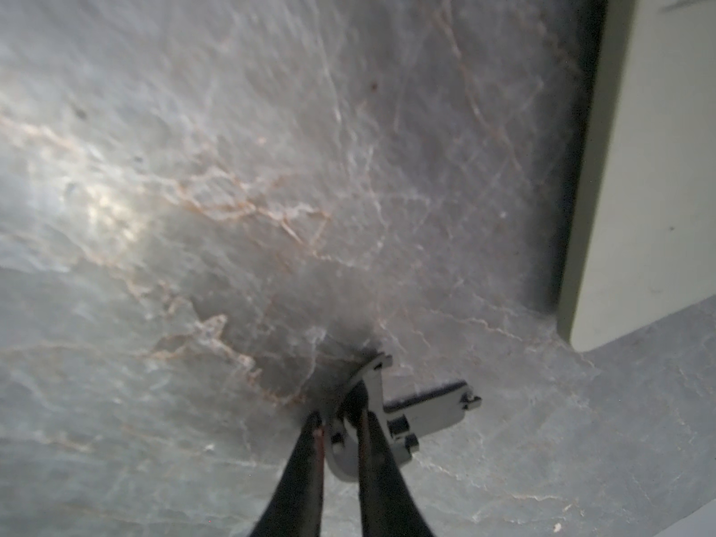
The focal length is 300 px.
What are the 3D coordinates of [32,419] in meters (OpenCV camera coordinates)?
(-0.077, 0.033, 0.066)

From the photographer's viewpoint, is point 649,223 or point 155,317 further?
point 649,223

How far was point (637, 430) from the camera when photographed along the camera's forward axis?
0.172m

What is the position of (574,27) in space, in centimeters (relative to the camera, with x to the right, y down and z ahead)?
(4.4, -4.6, 6.4)

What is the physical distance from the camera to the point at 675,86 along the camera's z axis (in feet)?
0.227

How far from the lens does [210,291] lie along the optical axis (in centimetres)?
6.5

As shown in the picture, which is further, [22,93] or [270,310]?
[270,310]

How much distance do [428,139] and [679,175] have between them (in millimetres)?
69

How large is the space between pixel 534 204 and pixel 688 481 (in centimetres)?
30.7

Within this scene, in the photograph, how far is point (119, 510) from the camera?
87 millimetres

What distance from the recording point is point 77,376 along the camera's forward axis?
6.5cm

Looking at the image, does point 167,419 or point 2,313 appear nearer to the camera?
point 2,313

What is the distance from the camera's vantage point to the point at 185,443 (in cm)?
8.3

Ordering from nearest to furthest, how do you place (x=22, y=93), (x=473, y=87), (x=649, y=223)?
(x=22, y=93), (x=473, y=87), (x=649, y=223)

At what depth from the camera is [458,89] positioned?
62mm

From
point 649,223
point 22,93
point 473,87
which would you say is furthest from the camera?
point 649,223

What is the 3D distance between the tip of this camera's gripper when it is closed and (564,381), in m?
0.093

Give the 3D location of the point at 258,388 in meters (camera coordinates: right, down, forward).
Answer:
(-0.028, 0.031, 0.082)

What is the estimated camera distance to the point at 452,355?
0.327ft

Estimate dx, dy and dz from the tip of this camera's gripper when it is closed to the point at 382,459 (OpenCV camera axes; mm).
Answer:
(12, -3, -18)

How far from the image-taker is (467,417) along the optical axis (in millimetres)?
119

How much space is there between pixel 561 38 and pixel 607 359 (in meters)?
0.116

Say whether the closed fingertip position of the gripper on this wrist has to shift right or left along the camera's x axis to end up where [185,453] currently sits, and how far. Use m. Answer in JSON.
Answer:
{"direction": "left", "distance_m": 0.044}

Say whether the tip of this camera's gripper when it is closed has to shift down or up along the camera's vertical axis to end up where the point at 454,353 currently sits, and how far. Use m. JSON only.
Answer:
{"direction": "up", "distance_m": 0.023}

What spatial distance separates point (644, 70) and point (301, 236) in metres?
0.078

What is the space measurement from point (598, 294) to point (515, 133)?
53 mm

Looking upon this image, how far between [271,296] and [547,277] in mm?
82
